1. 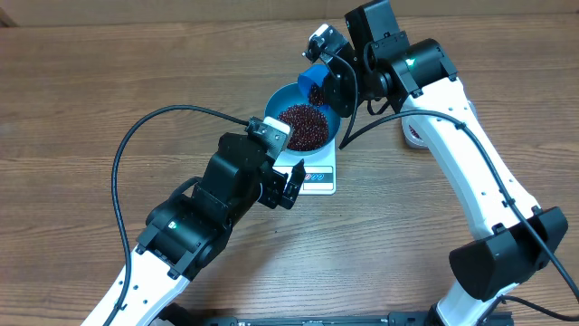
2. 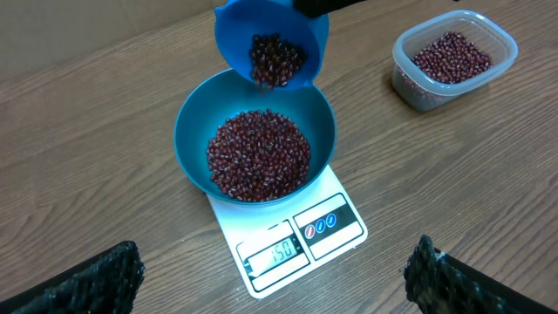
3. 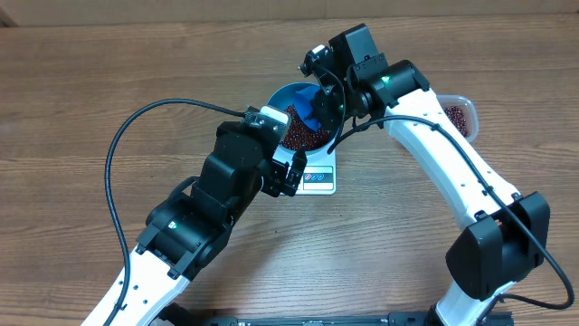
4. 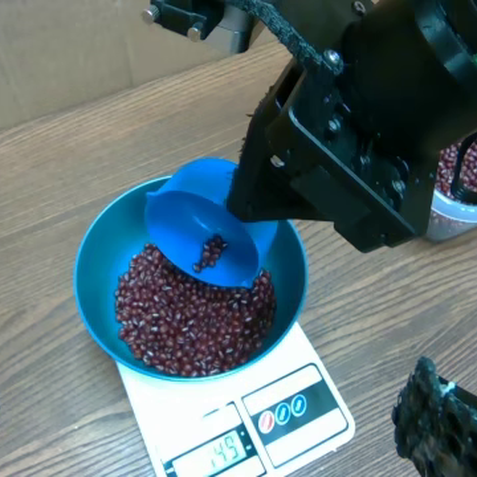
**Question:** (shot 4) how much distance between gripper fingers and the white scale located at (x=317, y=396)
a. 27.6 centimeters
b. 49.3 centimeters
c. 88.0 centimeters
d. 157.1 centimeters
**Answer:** a.

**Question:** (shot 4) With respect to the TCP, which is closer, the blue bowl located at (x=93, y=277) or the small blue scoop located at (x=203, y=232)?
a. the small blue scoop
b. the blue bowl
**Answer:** a.

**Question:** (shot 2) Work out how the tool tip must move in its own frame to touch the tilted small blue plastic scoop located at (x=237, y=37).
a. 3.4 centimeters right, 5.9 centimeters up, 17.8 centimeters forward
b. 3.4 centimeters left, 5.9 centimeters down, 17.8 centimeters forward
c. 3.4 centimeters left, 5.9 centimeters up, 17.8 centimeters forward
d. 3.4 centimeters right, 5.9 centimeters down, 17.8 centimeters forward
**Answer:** c.

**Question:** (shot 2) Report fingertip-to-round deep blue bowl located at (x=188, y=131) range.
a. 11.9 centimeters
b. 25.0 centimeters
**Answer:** b.

